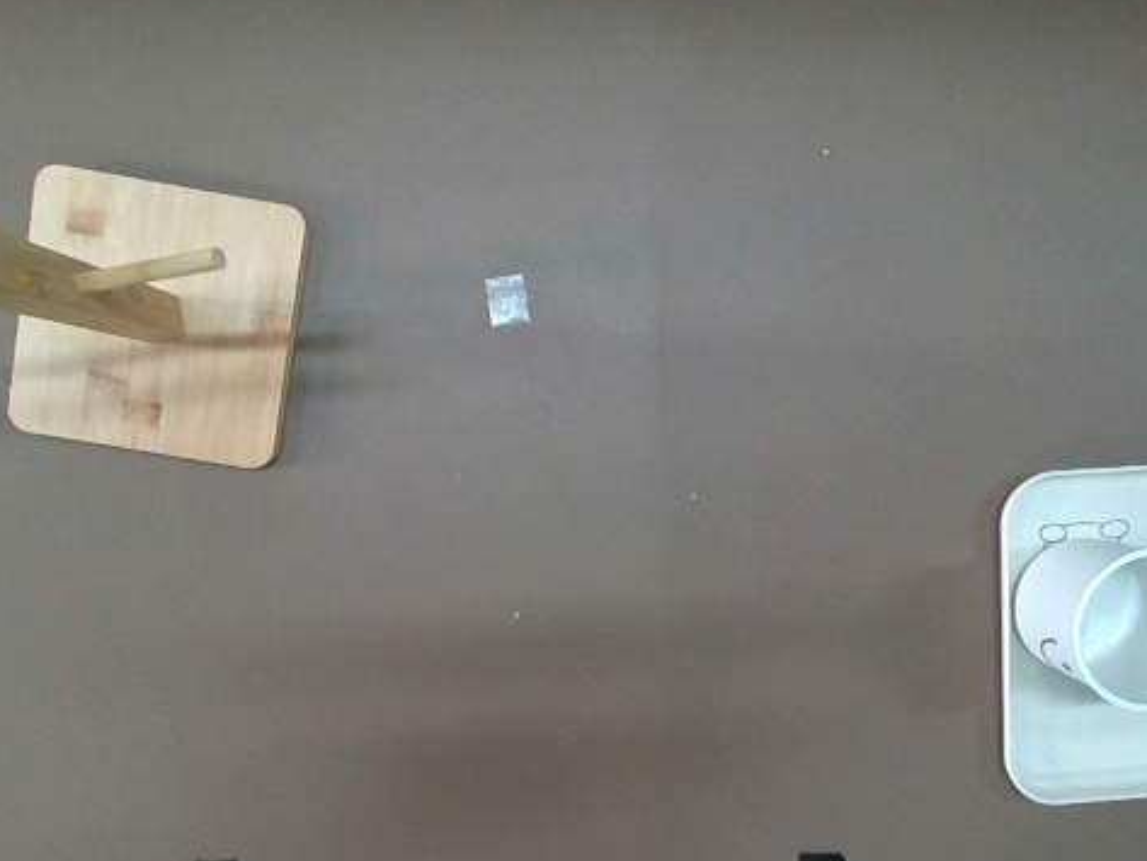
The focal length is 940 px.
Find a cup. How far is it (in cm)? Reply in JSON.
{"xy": [1140, 622], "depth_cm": 60.5}
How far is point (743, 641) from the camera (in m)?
0.60
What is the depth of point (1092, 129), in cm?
58.1
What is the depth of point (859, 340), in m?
0.59
